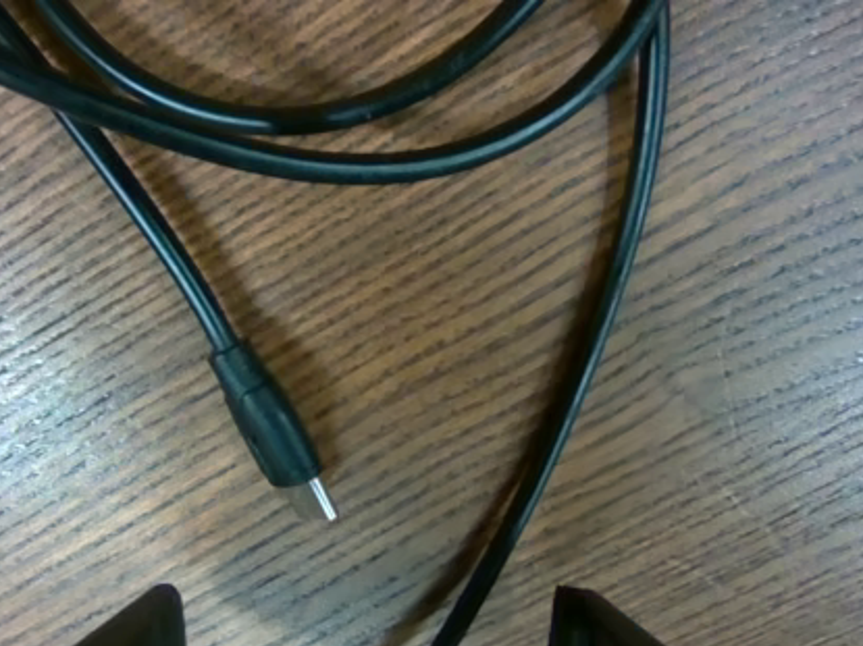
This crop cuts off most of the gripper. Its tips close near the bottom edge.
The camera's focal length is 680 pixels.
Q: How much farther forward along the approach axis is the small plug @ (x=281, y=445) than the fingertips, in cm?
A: It's 1.0 cm.
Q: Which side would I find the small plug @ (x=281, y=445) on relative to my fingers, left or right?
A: Going by the photo, left.
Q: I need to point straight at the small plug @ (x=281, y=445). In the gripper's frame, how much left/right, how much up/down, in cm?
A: Move the gripper 1.3 cm to the left and 2.2 cm up.
